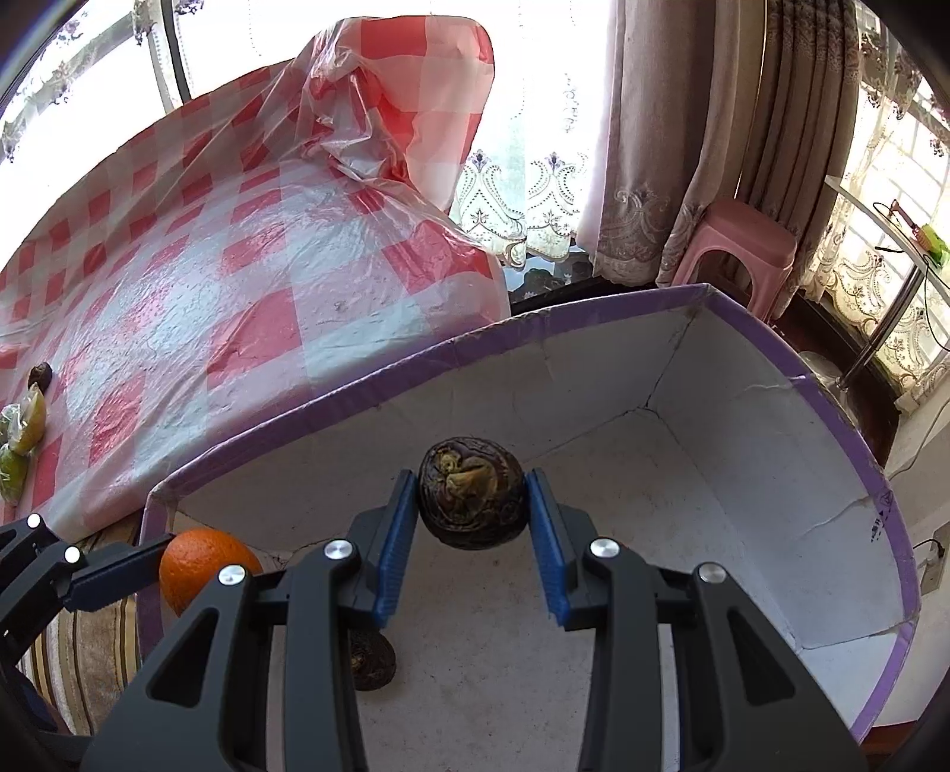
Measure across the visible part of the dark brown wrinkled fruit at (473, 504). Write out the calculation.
Real size ≈ 3.8 cm
Opposite edges: (467, 437), (477, 549)
Size in the image = √((477 - 467)² + (549 - 437)²) = 112 px
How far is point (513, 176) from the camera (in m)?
0.873
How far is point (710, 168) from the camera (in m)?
0.624
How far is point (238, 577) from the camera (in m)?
0.063
